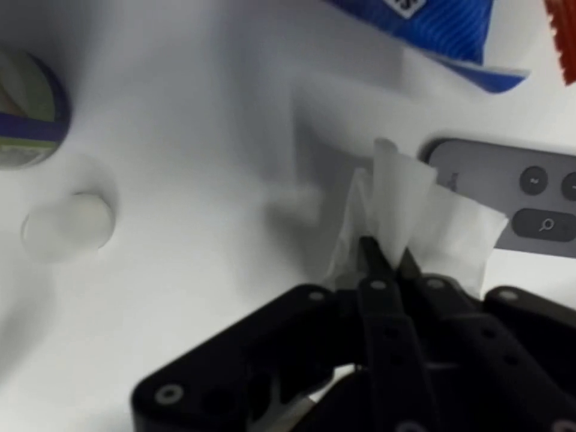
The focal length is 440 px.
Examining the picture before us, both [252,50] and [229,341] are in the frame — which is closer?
[229,341]

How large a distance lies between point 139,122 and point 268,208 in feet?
0.222

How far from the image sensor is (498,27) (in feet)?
0.633

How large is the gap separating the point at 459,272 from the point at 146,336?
5.63 inches

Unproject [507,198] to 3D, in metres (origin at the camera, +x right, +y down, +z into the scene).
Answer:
(0.099, -0.008, 0.197)

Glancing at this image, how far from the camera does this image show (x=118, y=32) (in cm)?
18.9

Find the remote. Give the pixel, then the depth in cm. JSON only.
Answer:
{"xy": [548, 201], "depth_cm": 19.8}

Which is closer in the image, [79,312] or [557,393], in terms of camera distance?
[557,393]

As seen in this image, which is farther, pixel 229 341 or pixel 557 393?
pixel 229 341

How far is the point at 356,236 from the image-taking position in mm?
169

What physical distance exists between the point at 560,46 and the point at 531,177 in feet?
0.243

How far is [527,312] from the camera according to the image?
0.365 ft

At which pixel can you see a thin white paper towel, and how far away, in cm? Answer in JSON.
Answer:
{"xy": [447, 231], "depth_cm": 16.7}

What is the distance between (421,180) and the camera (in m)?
0.159

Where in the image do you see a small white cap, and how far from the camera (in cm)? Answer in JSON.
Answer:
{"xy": [69, 226], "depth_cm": 16.6}

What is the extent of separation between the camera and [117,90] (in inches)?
7.55

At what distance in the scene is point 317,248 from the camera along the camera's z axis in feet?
0.671

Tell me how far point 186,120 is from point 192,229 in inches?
1.92

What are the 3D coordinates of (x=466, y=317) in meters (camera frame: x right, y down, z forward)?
(0.042, 0.024, 0.104)

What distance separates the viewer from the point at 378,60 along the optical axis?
0.635 ft
